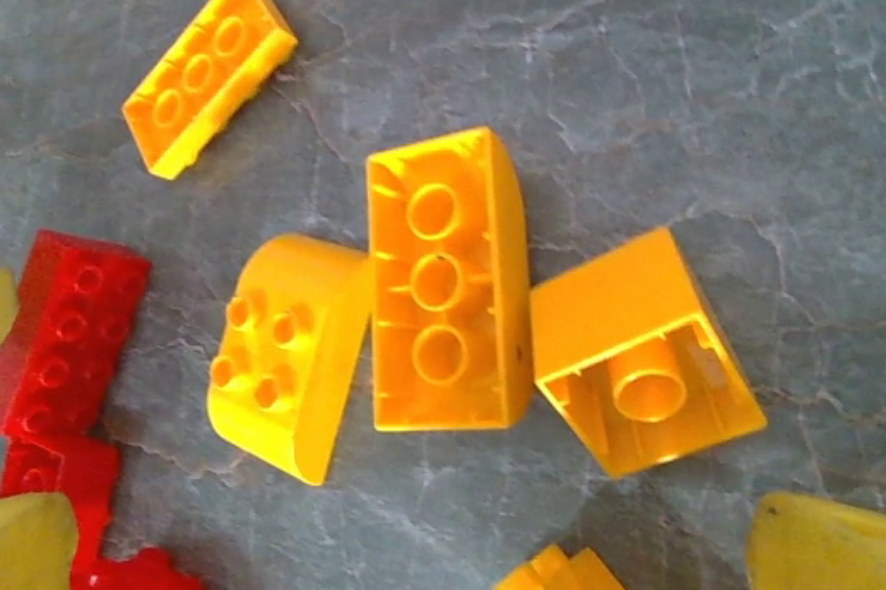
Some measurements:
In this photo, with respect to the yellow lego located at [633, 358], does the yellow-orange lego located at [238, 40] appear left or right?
left
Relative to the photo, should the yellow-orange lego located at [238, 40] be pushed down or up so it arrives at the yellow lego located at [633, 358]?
down
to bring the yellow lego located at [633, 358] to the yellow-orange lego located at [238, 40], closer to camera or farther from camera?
farther
